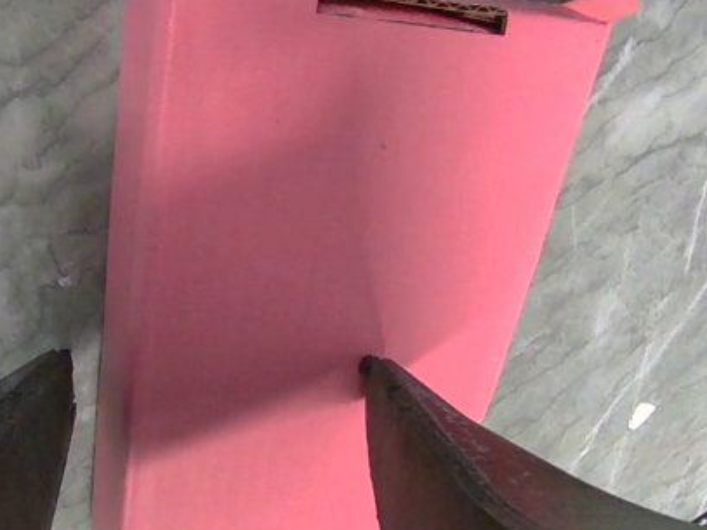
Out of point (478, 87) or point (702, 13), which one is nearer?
point (478, 87)

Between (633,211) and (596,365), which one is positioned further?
(596,365)

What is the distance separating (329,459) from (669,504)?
0.176 metres

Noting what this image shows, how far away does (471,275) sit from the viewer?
0.497 ft

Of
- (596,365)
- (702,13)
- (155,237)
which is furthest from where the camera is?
(596,365)

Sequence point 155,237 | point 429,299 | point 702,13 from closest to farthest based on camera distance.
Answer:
1. point 155,237
2. point 429,299
3. point 702,13

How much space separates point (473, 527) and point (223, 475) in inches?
2.99

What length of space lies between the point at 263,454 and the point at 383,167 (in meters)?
0.061

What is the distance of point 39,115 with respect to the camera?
4.89 inches

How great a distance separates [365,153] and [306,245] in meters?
0.019

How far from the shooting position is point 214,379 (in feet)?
0.441

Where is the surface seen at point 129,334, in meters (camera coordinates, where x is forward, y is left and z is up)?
(0.125, 0.039, -0.012)

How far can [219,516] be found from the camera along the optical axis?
0.149 meters

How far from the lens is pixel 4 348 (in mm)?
140

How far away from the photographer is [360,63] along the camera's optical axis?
4.76 inches

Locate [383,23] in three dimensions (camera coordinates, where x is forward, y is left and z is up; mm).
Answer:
(120, -4, 38)

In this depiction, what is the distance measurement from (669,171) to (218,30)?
0.137 metres

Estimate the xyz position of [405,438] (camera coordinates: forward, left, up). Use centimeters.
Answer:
(11.3, -0.7, -2.6)

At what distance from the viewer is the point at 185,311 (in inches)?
4.95

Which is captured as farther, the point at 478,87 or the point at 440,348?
the point at 440,348

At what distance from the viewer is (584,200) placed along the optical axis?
0.193 m

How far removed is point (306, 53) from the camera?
0.116m

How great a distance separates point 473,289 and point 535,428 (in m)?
0.089
